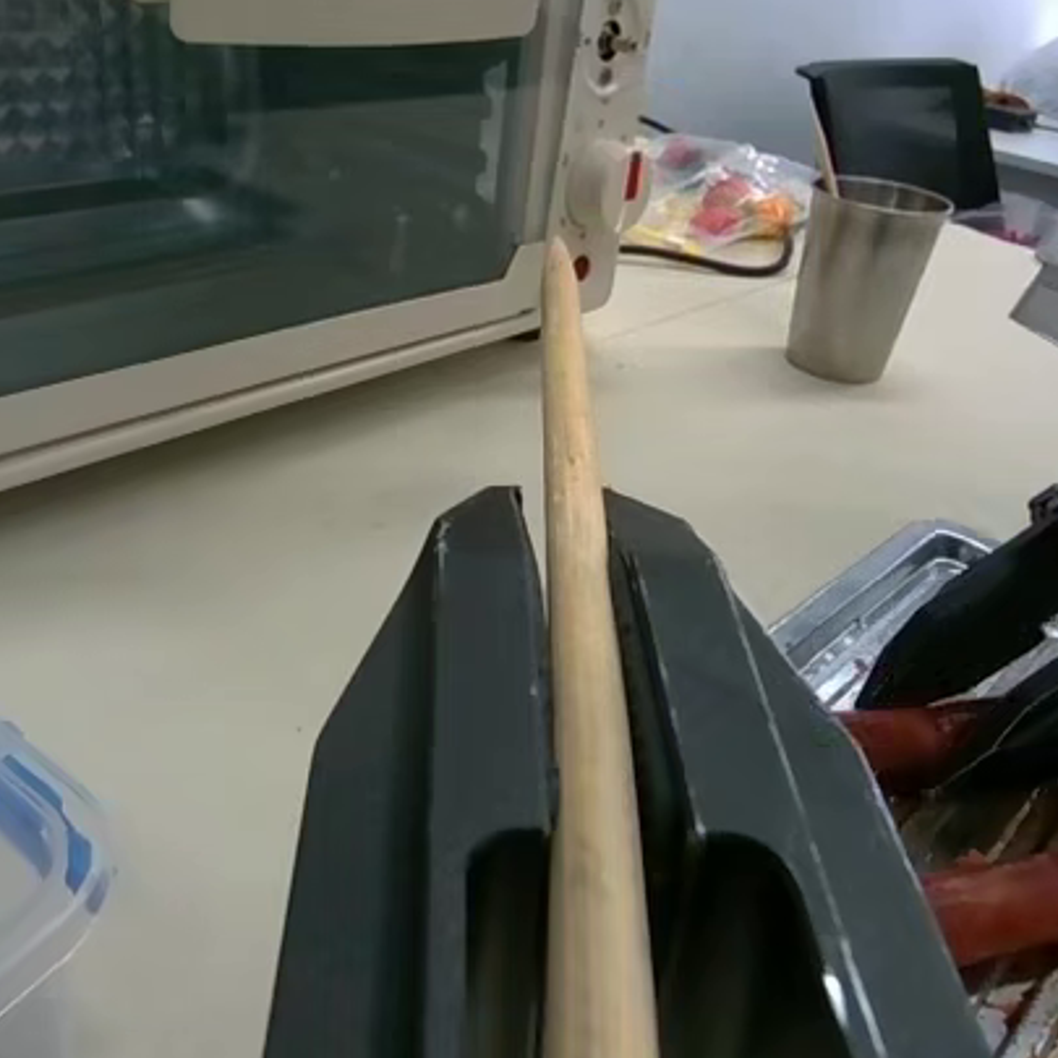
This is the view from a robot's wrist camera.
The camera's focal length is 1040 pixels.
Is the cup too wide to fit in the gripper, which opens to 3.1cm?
yes
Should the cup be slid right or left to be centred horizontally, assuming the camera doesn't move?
left
